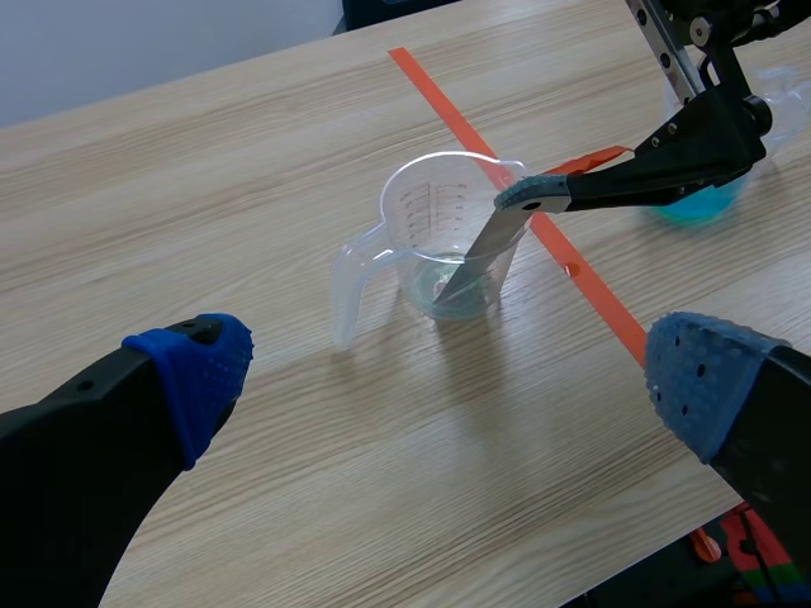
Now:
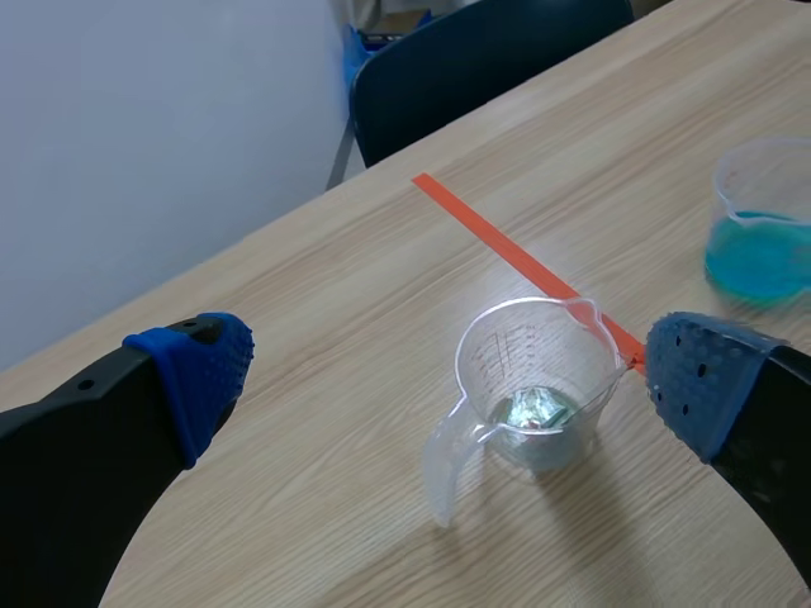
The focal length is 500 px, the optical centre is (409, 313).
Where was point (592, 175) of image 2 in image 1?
[563, 82]
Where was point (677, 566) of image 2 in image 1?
[539, 413]
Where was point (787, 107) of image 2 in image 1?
[759, 59]
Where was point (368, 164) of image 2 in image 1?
[349, 27]
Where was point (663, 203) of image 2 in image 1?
[620, 120]
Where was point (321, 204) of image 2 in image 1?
[292, 55]
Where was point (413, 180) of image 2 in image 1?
[390, 52]
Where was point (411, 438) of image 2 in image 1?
[330, 277]
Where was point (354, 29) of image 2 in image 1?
out of view
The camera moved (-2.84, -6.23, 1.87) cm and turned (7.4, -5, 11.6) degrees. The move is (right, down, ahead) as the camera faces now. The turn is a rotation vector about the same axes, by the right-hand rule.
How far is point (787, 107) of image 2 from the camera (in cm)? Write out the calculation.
Match in image 1: (759, 59)
Lens distortion: small
Corrected for the turn = (759, 59) rotated by (-7.4, 5, -11.6) degrees = (749, 55)
Shift in y = 55 - 107 = -52 px
Pixels from centre = 55 - 313 = -258 px
Depth = (focal length * move down - pixels from centre * move ahead) / shift = (500 * (-6.23) - (-258) * 1.87) / (-52) = (-3115 - (-482.46)) / (-52) = -2632.54 / (-52) = 50.6 cm
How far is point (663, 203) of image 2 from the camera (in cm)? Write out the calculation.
Match in image 1: (620, 120)
Lens distortion: small
Corrected for the turn = (620, 120) rotated by (-7.4, 5, -11.6) degrees = (625, 143)
Shift in y = 143 - 203 = -60 px
Pixels from centre = 143 - 313 = -170 px
Depth = (focal length * move down - pixels from centre * move ahead) / shift = (500 * (-6.23) - (-170) * 1.87) / (-60) = (-3115 - (-317.9)) / (-60) = -2797.1 / (-60) = 46.6 cm
